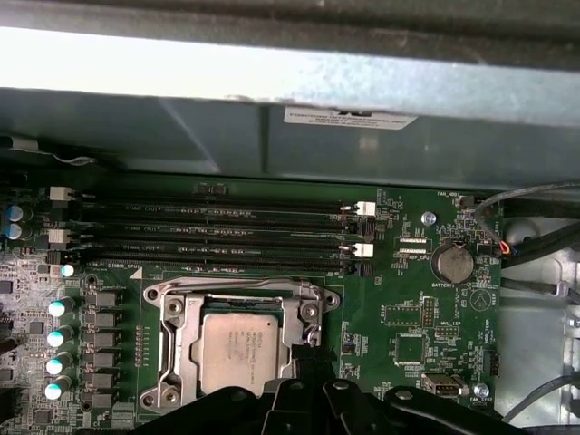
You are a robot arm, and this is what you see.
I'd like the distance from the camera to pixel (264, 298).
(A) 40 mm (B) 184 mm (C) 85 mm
B

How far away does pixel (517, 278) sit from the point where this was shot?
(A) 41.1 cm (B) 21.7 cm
B

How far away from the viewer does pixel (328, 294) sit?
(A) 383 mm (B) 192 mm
B

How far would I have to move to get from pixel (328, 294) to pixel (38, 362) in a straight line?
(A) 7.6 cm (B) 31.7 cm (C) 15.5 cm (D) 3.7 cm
C

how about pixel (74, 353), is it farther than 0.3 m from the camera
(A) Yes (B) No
B

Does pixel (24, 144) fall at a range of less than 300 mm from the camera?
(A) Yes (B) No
A

